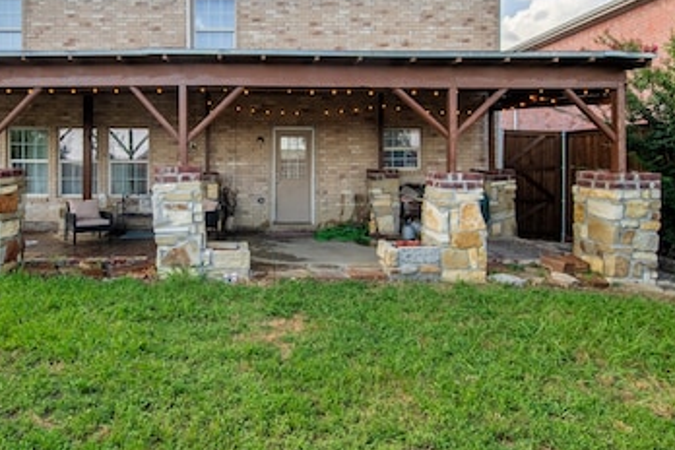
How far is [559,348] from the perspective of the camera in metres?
4.25

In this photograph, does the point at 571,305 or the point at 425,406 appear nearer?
the point at 425,406

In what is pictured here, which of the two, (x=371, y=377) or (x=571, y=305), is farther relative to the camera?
(x=571, y=305)

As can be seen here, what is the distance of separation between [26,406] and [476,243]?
4950 mm

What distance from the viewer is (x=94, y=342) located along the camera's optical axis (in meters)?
3.73

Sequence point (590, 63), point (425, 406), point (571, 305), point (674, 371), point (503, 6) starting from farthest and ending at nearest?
point (503, 6)
point (590, 63)
point (571, 305)
point (674, 371)
point (425, 406)

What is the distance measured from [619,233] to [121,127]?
8.86 meters

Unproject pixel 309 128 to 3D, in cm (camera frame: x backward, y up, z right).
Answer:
(-938, 217, -69)

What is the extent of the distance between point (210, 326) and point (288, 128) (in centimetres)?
596

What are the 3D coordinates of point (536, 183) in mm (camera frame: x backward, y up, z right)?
(-10232, 1040, 4218)

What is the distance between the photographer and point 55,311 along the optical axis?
4325mm

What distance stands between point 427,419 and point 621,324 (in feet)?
8.99

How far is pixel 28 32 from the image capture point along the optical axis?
26.4 feet

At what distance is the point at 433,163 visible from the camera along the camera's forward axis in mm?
10024

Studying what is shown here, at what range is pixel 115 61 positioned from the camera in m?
5.43

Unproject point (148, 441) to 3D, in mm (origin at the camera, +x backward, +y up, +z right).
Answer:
(-2709, -1273, -1168)

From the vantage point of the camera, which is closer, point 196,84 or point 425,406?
point 425,406

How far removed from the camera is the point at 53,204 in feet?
28.5

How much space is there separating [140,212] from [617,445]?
8.35 m

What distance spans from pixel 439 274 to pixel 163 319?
3.42 metres

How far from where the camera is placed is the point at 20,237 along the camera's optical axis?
5.67 meters

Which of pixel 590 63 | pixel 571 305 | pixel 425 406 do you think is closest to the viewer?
pixel 425 406

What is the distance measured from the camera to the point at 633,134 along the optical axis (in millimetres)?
7701
